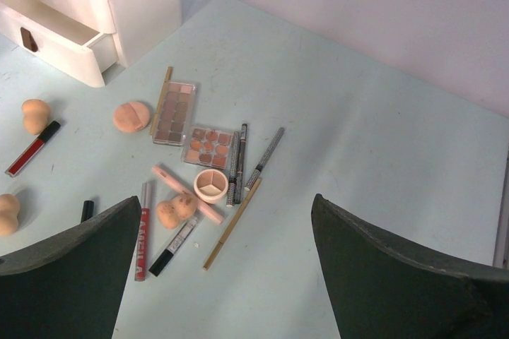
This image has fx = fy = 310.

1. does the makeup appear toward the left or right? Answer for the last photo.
Left
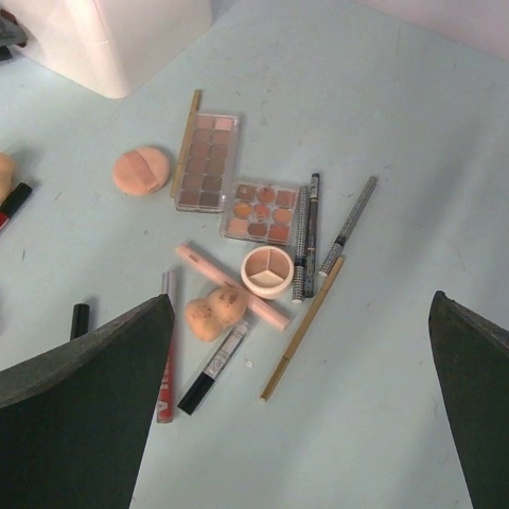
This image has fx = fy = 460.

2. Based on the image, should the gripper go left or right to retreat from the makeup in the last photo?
Right
